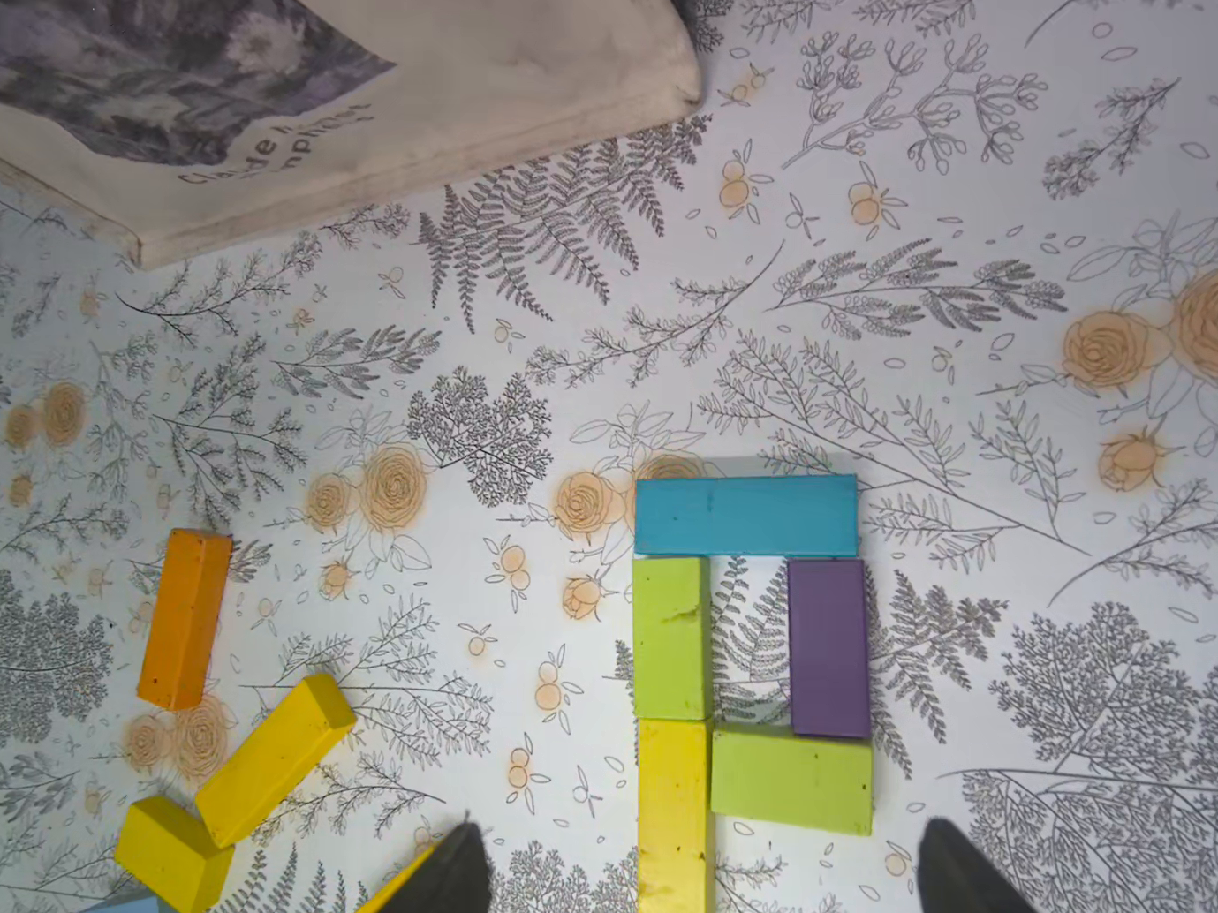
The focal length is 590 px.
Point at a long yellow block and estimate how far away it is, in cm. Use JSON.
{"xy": [312, 719], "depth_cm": 28.3}
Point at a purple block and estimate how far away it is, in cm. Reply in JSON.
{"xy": [824, 583], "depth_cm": 22.3}
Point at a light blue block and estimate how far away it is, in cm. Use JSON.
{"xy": [695, 516], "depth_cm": 23.9}
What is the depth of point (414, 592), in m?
0.290
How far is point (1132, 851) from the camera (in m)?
0.203
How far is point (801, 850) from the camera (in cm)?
23.3
